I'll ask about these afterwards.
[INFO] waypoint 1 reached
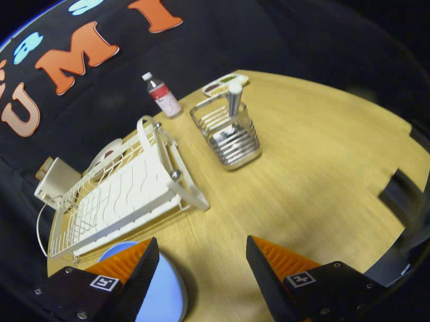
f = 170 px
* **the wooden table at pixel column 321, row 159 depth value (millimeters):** 218
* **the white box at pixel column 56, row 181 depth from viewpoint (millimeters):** 408
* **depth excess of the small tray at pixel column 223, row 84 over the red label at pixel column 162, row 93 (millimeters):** 76
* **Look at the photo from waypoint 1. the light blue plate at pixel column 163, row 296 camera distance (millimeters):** 147
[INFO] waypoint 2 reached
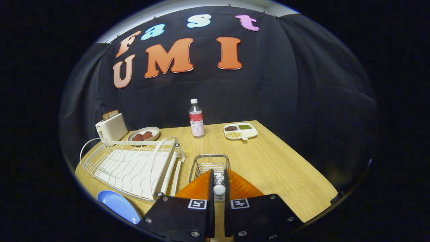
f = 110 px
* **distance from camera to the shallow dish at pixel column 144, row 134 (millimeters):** 515
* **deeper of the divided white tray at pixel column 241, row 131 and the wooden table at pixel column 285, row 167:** divided white tray
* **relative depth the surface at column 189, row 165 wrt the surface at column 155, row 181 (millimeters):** 86
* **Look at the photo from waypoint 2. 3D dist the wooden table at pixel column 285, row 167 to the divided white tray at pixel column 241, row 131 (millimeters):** 280
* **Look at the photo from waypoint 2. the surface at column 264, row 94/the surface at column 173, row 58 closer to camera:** surface at column 173, row 58
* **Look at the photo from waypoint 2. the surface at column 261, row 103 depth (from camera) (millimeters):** 696
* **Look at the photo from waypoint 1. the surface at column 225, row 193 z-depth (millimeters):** 247
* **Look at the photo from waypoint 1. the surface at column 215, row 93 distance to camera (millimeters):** 523
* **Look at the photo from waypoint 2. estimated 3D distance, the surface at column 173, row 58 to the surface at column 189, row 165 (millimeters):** 691
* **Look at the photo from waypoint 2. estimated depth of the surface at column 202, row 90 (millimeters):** 637
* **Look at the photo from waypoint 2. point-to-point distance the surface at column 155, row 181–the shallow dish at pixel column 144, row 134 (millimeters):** 389
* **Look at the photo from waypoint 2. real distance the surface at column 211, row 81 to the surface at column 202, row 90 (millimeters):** 84
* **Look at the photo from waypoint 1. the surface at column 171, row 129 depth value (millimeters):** 492
